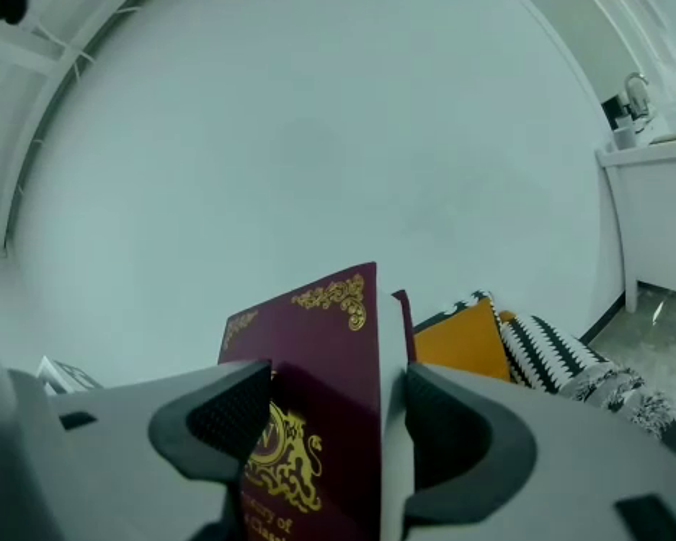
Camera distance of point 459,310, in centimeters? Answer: 61.0cm.
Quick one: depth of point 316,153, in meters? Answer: 0.596m.
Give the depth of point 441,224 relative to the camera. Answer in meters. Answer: 0.615m.
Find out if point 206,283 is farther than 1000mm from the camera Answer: No.
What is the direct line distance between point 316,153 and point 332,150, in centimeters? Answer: 4.8cm.
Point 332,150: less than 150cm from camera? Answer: Yes.
